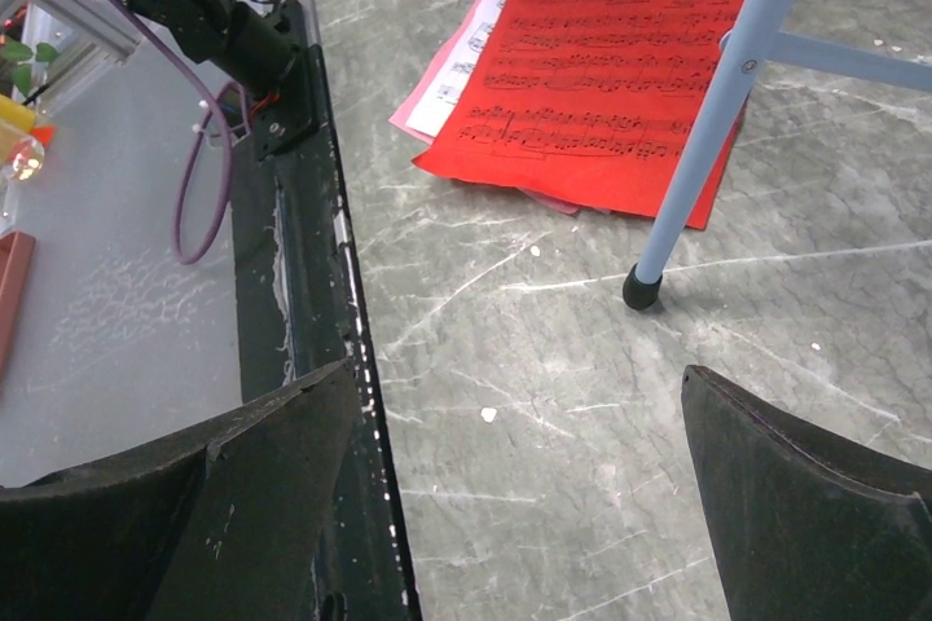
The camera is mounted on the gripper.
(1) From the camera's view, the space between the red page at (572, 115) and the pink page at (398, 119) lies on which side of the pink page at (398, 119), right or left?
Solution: Right
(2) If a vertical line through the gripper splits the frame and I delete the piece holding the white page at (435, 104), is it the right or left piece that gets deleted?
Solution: Left
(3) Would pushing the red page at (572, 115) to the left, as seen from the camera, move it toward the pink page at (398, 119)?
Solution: Yes
